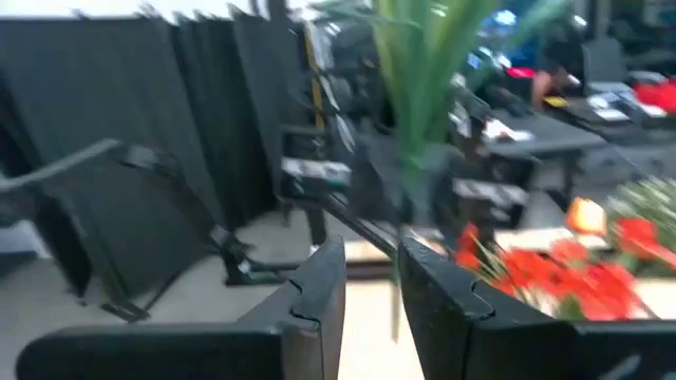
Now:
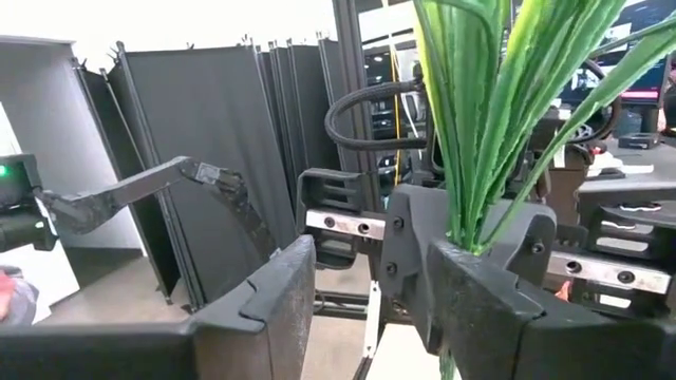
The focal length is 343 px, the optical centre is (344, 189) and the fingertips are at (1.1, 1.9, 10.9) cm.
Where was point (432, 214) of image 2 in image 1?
[386, 156]
